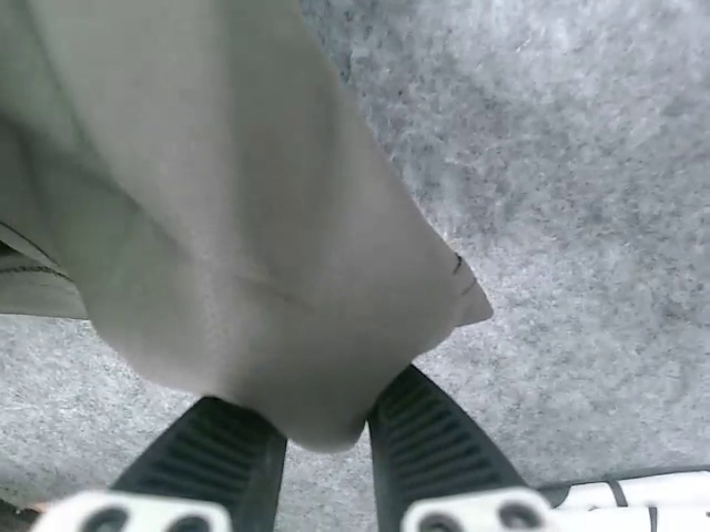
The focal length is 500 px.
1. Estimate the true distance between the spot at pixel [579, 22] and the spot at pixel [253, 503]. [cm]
It's about 15.3 cm.
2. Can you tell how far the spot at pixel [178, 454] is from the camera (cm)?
Its depth is about 8.6 cm.
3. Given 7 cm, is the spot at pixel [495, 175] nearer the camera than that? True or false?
False.
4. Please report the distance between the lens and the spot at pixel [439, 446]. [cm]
9.2 cm from the camera.
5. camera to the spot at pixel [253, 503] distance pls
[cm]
That's 8.4 cm.
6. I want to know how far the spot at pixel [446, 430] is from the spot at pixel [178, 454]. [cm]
The distance is about 4.8 cm.
